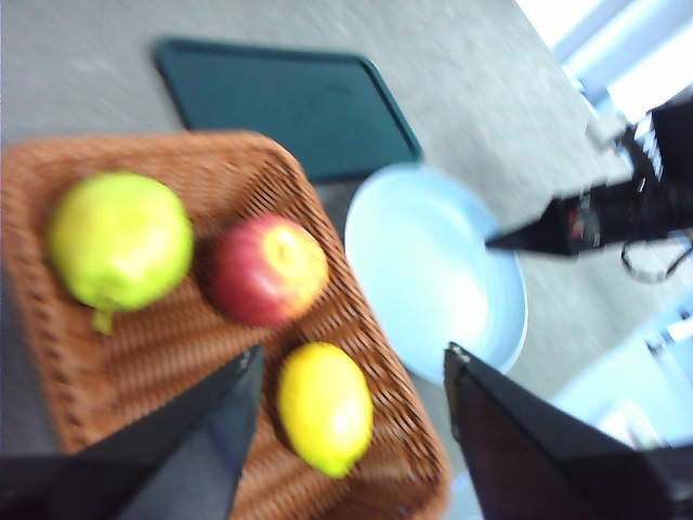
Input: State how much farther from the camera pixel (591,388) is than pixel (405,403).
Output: By about 219 millimetres.
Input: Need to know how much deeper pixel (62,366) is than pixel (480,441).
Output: Approximately 123 millimetres.
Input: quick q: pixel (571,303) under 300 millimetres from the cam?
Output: No.
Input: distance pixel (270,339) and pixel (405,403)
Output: It's about 106 millimetres.
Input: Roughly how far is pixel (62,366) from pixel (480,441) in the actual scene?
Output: About 204 millimetres.
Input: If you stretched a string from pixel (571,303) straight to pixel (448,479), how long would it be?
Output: Best guess: 366 millimetres.
